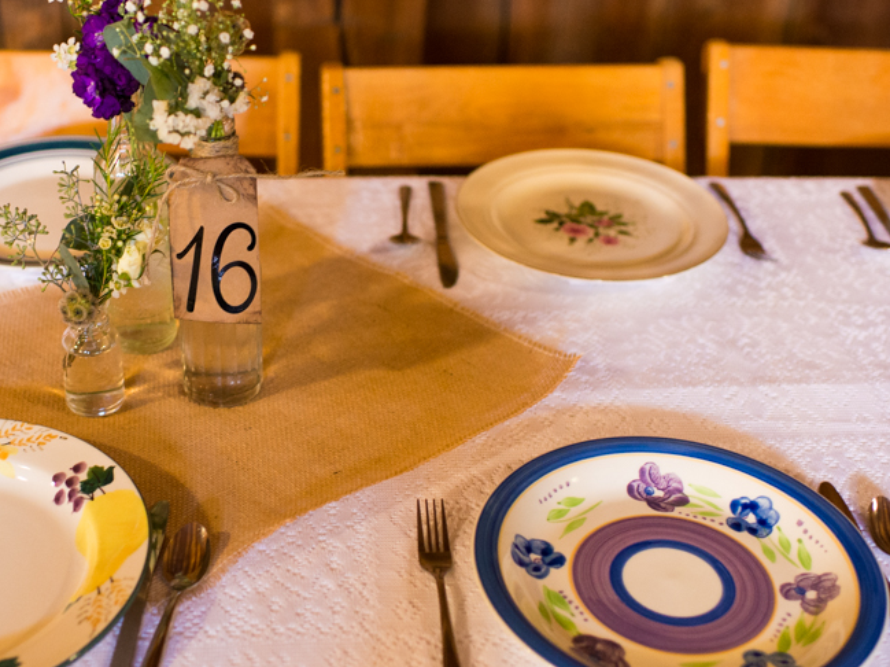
the glass bottle vase at (221, 342) tip-to-tip length	21.0 centimeters
the glass bottle vase at (221, 342) breadth	6.1 centimeters
d(the glass bottle vase at (221, 342), the silver fork at (438, 568))	25.7 centimeters
the burlap table runner at (303, 416)/the silver fork at (438, 568) farther from lens	the burlap table runner
the glass bottle vase at (221, 342) camera range	108.7 centimeters
